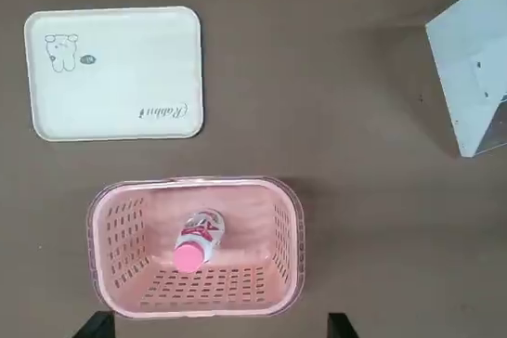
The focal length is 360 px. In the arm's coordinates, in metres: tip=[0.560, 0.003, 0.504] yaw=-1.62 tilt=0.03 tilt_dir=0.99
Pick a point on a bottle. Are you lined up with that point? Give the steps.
Bottle: pixel (197, 240)
Spot straight below the gripper: (249, 197)
Error right in the image ≈ -0.064 m
Error up in the image ≈ -0.037 m
Image right, in the arm's axes = (cos(yaw), sin(yaw)) = (cos(-1.62), sin(-1.62)) = (-0.049, -0.999)
Image up, in the arm's axes = (-sin(yaw), cos(yaw)) = (0.999, -0.049)
Move = error right · image right + error up · image up = -0.064 · (-0.049, -0.999) + (-0.037) · (0.999, -0.049) = (-0.034, 0.066) m
New position = tip + move = (0.560, 0.003) + (-0.034, 0.066) = (0.526, 0.069) m
Distance to move = √((-0.034)² + 0.066²) = 0.074 m
Lined up (within 0.02 m)? 0.074 ≥ 0.02, so no
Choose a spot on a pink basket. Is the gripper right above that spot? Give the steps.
Pink basket: pixel (196, 293)
Spot straight below the gripper: (249, 197)
Error right in the image ≈ -0.082 m
Error up in the image ≈ -0.143 m
Image right, in the arm's axes = (cos(yaw), sin(yaw)) = (cos(-1.62), sin(-1.62)) = (-0.049, -0.999)
Image up, in the arm's axes = (-sin(yaw), cos(yaw)) = (0.999, -0.049)
Move = error right · image right + error up · image up = -0.082 · (-0.049, -0.999) + (-0.143) · (0.999, -0.049) = (-0.139, 0.089) m
New position = tip + move = (0.560, 0.003) + (-0.139, 0.089) = (0.421, 0.092) m
Distance to move = √((-0.139)² + 0.089²) = 0.165 m
Lined up (within 0.02 m)? 0.165 ≥ 0.02, so no
